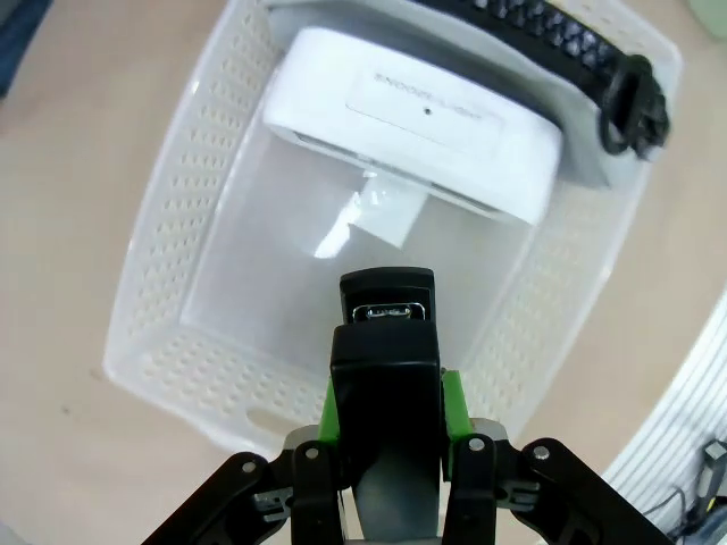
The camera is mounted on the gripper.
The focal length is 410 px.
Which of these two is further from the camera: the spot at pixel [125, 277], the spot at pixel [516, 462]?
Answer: The spot at pixel [125, 277]
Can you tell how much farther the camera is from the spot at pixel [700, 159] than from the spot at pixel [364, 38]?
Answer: 7.2 cm
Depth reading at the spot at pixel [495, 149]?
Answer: 16.3 cm
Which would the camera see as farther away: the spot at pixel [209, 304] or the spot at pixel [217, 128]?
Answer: The spot at pixel [209, 304]
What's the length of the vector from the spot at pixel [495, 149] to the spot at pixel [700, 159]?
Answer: 22.0 cm
